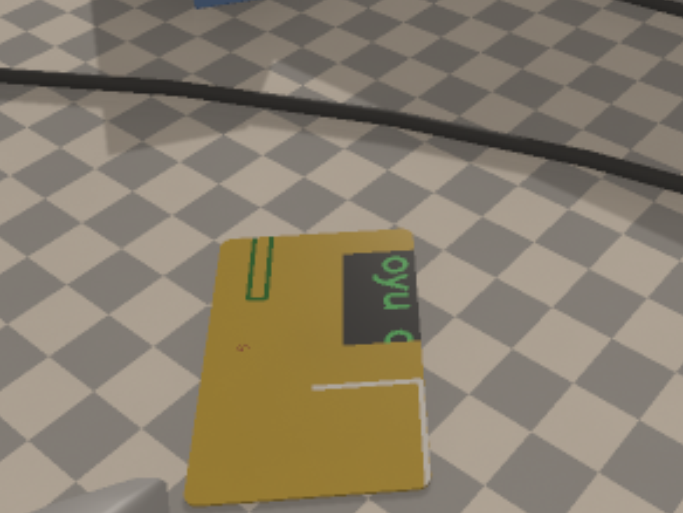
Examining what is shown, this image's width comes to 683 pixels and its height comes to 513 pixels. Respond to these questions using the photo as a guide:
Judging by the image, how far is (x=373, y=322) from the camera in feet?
0.783

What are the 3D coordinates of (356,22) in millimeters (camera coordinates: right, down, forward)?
(6, -89, 354)

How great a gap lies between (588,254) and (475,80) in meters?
0.093

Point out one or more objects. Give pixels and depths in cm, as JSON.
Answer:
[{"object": "card", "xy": [312, 371], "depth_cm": 22.9}]

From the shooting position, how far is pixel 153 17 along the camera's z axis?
36.7cm

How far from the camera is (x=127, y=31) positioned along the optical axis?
1.182 feet

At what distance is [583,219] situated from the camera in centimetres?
26.1

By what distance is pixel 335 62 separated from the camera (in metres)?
0.334

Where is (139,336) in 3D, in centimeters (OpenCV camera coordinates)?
(-5.1, 2.0, 24.4)

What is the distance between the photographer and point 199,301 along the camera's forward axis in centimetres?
25.1

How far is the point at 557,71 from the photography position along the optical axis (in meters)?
0.319

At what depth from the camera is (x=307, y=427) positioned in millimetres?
216
